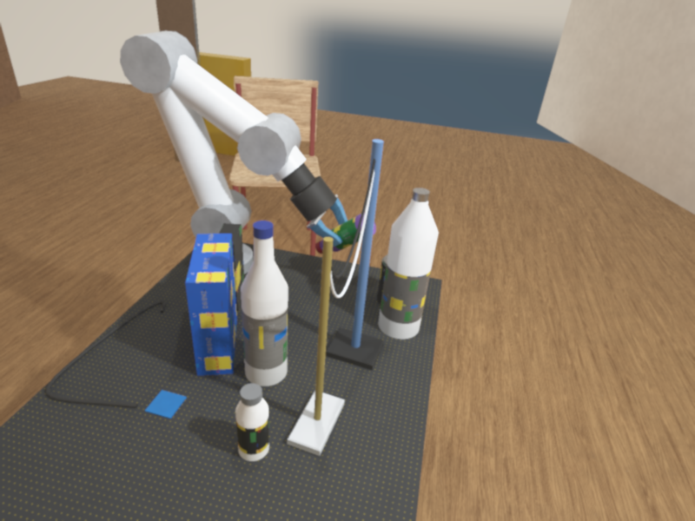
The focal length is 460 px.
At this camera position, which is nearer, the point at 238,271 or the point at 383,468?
the point at 383,468

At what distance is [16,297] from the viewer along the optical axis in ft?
6.671

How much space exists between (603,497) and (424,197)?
1218 mm

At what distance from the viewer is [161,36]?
880mm

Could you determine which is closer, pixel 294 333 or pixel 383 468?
pixel 383 468

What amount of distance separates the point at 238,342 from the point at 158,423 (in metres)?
0.218

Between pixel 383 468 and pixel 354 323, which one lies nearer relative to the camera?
pixel 383 468

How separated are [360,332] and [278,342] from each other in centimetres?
17.4

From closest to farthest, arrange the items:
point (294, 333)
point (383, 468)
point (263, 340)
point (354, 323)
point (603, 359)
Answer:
1. point (383, 468)
2. point (263, 340)
3. point (354, 323)
4. point (294, 333)
5. point (603, 359)

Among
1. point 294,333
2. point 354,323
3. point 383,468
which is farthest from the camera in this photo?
point 294,333

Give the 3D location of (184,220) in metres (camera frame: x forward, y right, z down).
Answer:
(2.762, -0.975, -0.237)

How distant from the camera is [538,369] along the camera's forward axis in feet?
6.192

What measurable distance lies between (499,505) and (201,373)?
3.412ft

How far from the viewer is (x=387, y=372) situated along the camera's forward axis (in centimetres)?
87.0

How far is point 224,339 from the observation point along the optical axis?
0.795 meters

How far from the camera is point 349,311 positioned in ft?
3.359

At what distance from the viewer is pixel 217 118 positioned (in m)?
0.923

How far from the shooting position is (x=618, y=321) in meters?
2.214

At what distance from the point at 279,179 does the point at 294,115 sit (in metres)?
1.577

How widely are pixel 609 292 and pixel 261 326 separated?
2270mm

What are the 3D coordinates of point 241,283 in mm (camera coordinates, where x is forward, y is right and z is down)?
(1010, -233, 50)

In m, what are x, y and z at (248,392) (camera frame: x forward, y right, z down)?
(0.647, -0.138, 0.184)

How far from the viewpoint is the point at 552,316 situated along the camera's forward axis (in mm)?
2210
